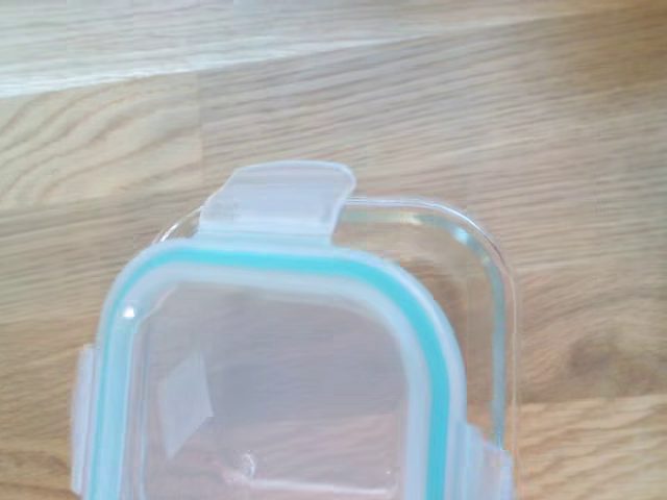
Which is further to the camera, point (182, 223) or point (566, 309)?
point (182, 223)

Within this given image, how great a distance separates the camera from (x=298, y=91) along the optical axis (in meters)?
0.268

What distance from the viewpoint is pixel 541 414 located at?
0.246 metres

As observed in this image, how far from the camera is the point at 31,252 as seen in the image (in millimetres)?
279

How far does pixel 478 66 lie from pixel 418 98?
28mm

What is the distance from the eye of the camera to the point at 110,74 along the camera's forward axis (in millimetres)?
279

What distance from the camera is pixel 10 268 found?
0.919ft

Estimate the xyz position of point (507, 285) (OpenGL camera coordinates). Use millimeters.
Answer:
(66, -13, -251)

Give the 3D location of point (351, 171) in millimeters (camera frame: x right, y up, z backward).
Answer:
(4, 35, -262)

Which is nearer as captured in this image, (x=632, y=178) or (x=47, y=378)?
(x=632, y=178)

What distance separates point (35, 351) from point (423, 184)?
0.601 ft

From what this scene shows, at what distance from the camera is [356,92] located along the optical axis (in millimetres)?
265

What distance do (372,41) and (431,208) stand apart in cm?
7.6

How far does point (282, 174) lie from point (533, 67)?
0.111 metres

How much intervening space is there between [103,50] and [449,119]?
0.156 m

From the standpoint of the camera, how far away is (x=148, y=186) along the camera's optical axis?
0.274 meters

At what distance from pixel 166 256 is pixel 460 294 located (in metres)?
0.115

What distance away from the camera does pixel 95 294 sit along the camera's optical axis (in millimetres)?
274

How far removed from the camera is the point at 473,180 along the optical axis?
10.06 inches

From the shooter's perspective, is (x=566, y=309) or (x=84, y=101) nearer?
(x=566, y=309)

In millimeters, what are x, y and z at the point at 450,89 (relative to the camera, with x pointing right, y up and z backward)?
(45, 68, -259)
